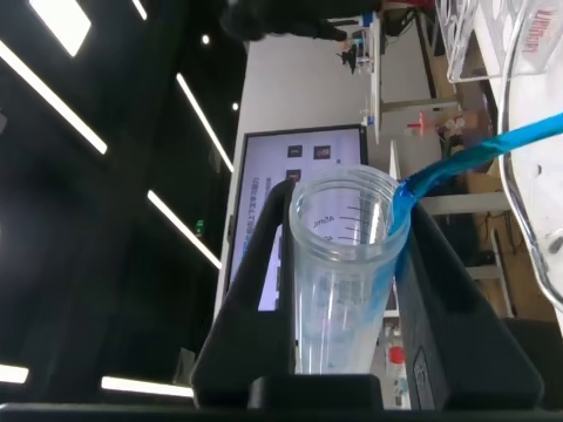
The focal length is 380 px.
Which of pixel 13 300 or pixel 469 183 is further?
pixel 13 300

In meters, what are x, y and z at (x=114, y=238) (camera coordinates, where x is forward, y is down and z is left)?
(4.374, 0.310, 1.868)

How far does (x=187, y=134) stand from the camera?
5553 millimetres

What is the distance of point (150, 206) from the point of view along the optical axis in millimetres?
4884

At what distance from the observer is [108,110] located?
4.343 meters

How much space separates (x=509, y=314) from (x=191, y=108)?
4.855 m

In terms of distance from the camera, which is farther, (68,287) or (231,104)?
(231,104)

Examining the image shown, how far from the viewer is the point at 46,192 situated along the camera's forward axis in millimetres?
3671

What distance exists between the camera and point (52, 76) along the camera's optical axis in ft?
12.288

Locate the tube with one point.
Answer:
[340, 281]

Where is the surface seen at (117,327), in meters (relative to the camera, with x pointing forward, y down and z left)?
(4.415, 1.326, 1.849)

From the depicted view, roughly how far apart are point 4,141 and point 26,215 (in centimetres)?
65.3

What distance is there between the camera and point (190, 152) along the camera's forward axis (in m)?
5.602

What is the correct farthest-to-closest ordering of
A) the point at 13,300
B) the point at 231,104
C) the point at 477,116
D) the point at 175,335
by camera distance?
1. the point at 231,104
2. the point at 175,335
3. the point at 13,300
4. the point at 477,116

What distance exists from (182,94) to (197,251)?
227.6 cm

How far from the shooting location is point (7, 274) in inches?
131.82

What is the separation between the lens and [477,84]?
1.141 meters

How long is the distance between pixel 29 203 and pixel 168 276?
2032mm
